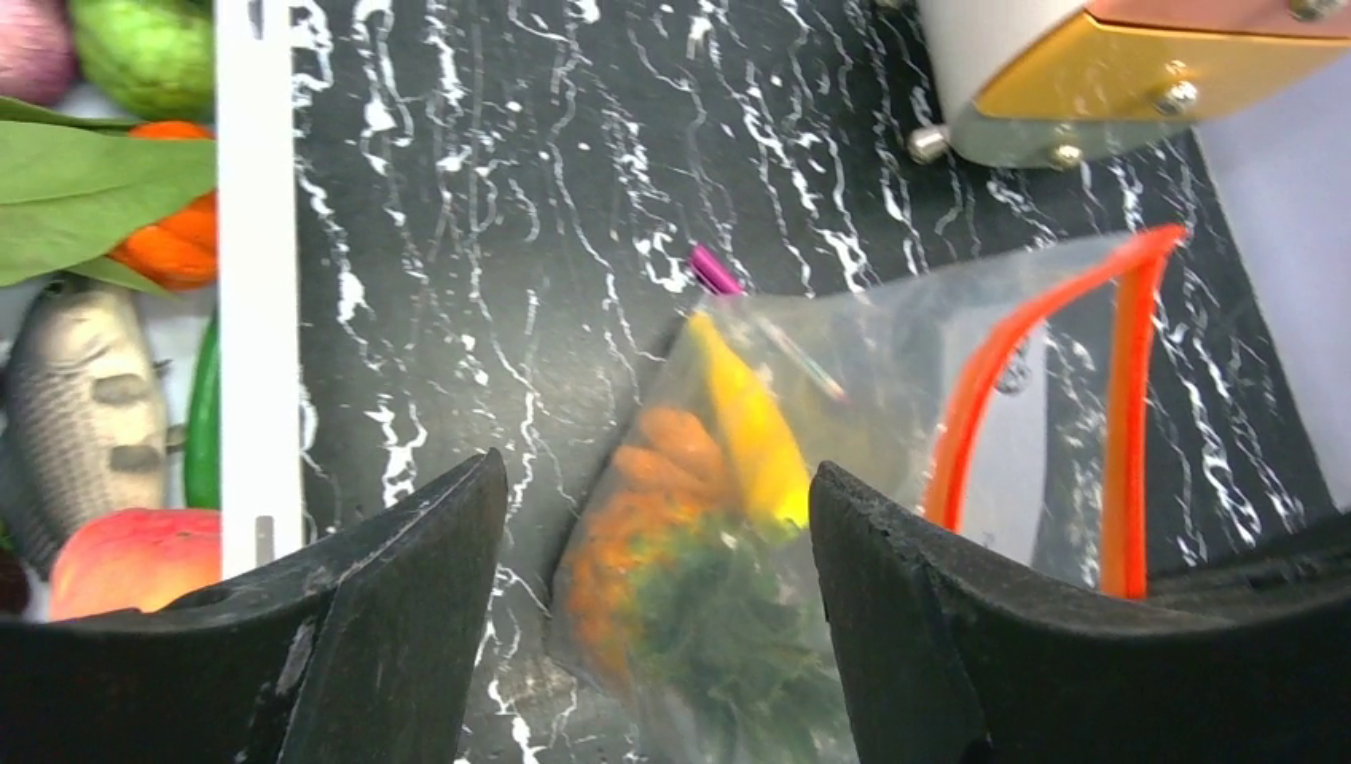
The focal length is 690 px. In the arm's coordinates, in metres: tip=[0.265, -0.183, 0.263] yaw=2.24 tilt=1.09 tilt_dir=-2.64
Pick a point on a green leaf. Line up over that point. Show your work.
Green leaf: pixel (91, 183)
Spot straight below the gripper: (523, 503)
Error right in the picture ~ -0.190 m
Error up in the picture ~ 0.125 m
Picture right, in the arm's axes = (cos(yaw), sin(yaw)) = (cos(2.24), sin(2.24)) = (-0.620, 0.784)
Picture up, in the arm's axes = (-sin(yaw), cos(yaw)) = (-0.784, -0.620)
Move = error right * picture right + error up * picture up = -0.190 * (-0.620, 0.784) + 0.125 * (-0.784, -0.620) = (0.020, -0.226) m
New position = tip + move = (0.265, -0.183) + (0.020, -0.226) = (0.285, -0.409) m
Length of the move = sqrt(0.020**2 + (-0.226)**2) = 0.227 m
Already lined up (within 0.02 m)? 0.227 >= 0.02, so no
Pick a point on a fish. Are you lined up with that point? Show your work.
Fish: pixel (82, 393)
Spot straight below the gripper: (523, 503)
Error right in the picture ~ -0.197 m
Error up in the picture ~ 0.042 m
Picture right, in the arm's axes = (cos(yaw), sin(yaw)) = (cos(2.24), sin(2.24)) = (-0.620, 0.784)
Picture up, in the arm's axes = (-sin(yaw), cos(yaw)) = (-0.784, -0.620)
Move = error right * picture right + error up * picture up = -0.197 * (-0.620, 0.784) + 0.042 * (-0.784, -0.620) = (0.089, -0.180) m
New position = tip + move = (0.265, -0.183) + (0.089, -0.180) = (0.354, -0.363) m
Length of the move = sqrt(0.089**2 + (-0.180)**2) = 0.201 m
Lined up (within 0.02 m)? 0.201 >= 0.02, so no
